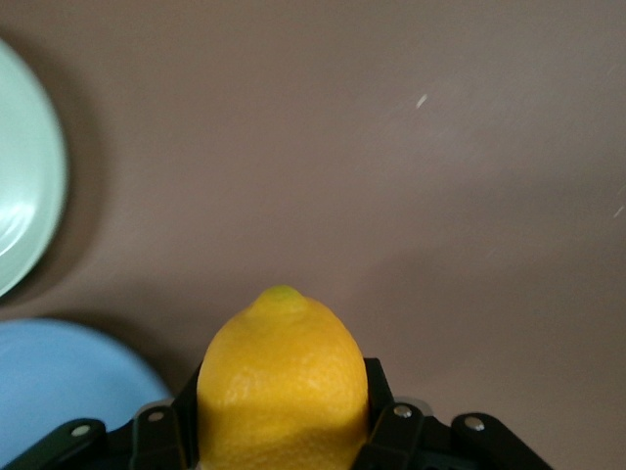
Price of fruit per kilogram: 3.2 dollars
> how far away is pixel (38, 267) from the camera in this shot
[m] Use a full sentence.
The camera sees pixel (38, 267) at a depth of 0.262 m.
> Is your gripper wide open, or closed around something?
Closed around a lemon
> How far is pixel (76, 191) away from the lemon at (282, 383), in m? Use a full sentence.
Measured in 3D, the distance from pixel (76, 191) to the lemon at (282, 383) is 0.227 m.
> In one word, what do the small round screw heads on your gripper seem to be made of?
Metal
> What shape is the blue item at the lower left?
It looks round, with a curved edge.
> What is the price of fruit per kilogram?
3.2 dollars
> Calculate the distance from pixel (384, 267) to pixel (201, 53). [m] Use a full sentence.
Between pixel (384, 267) and pixel (201, 53), the distance is 0.194 m.
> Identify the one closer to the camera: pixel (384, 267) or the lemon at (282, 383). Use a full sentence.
Of pixel (384, 267) and the lemon at (282, 383), the lower depth value goes to the lemon at (282, 383).
